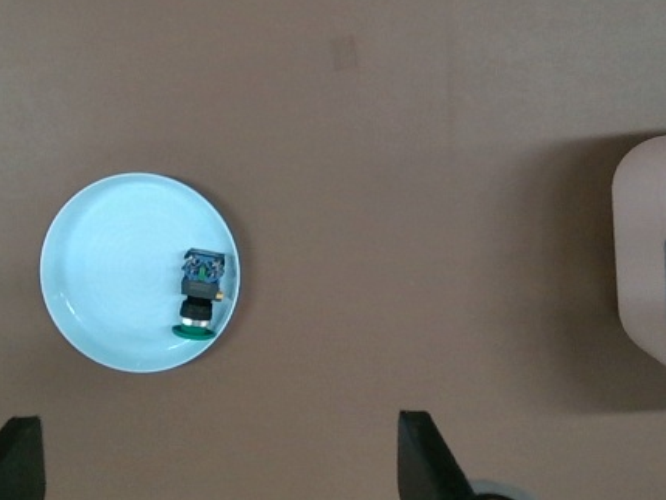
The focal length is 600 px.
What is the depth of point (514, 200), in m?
0.545
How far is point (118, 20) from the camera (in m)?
0.550
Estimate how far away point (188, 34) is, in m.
0.548
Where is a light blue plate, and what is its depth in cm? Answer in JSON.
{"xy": [118, 243], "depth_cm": 56.3}
